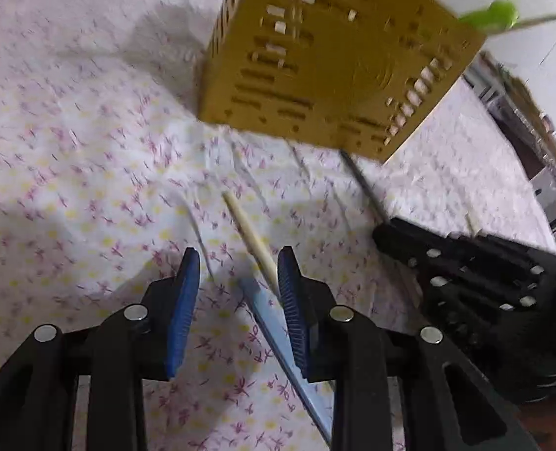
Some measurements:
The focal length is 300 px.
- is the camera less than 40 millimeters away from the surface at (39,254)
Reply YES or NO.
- NO
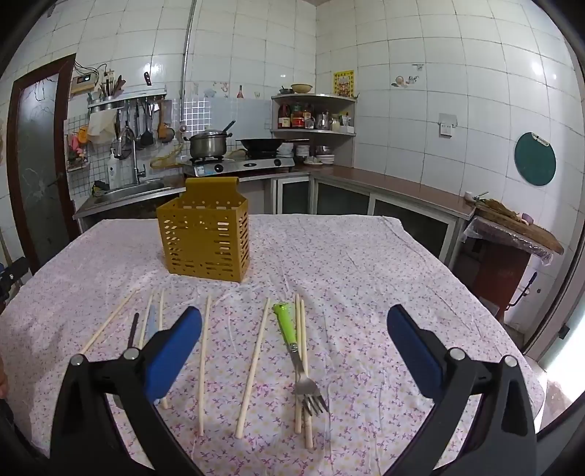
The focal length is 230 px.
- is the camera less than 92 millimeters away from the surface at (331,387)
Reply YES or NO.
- NO
